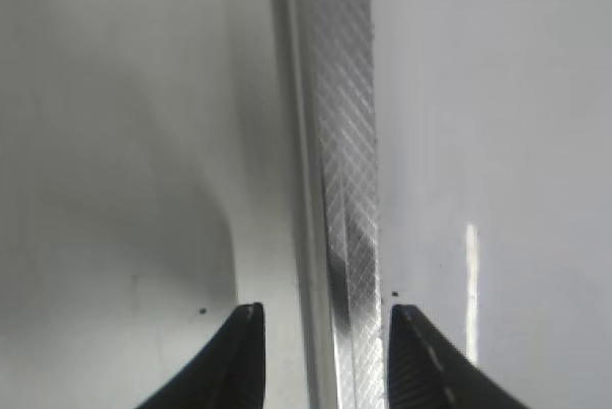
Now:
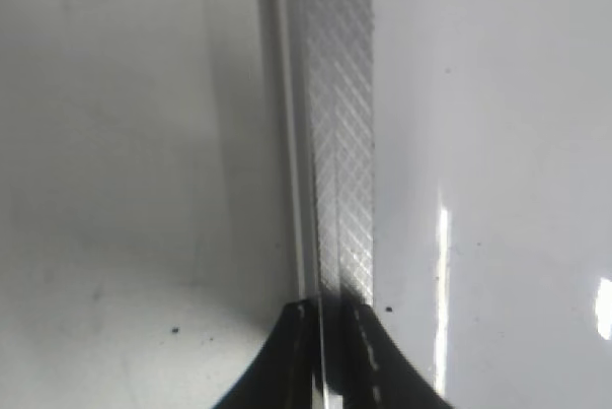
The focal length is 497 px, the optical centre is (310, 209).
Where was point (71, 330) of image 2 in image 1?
[113, 303]
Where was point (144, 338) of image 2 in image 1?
[175, 313]
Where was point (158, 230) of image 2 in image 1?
[188, 216]
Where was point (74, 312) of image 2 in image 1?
[116, 286]
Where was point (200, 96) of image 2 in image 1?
[225, 100]
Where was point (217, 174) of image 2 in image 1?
[239, 167]
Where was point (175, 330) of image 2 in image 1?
[203, 312]
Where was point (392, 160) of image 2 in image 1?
[394, 157]
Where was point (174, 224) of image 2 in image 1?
[202, 211]
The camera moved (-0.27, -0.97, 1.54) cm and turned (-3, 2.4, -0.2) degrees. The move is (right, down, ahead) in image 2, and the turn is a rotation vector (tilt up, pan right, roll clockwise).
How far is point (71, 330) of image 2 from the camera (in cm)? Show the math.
Match in image 1: (113, 303)
Lens distortion: small
With the camera's turn undone = (113, 303) rotated by (3, -2.4, 0.2) degrees = (90, 277)
Parallax in y = 277 - 330 = -53 px
Pixels from centre = 277 - 209 = 68 px
Depth = (focal length * move down - pixels from centre * move ahead) / parallax = (497 * (-0.97) - 68 * 1.54) / (-53) = (-482.09 - 104.72) / (-53) = -586.81 / (-53) = 11.1 cm
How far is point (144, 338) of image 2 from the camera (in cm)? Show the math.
Match in image 1: (175, 313)
Lens distortion: small
With the camera's turn undone = (175, 313) rotated by (3, -2.4, 0.2) degrees = (153, 287)
Parallax in y = 287 - 338 = -51 px
Pixels from centre = 287 - 209 = 78 px
Depth = (focal length * move down - pixels from centre * move ahead) / parallax = (497 * (-0.97) - 78 * 1.54) / (-51) = (-482.09 - 120.12) / (-51) = -602.21 / (-51) = 11.8 cm
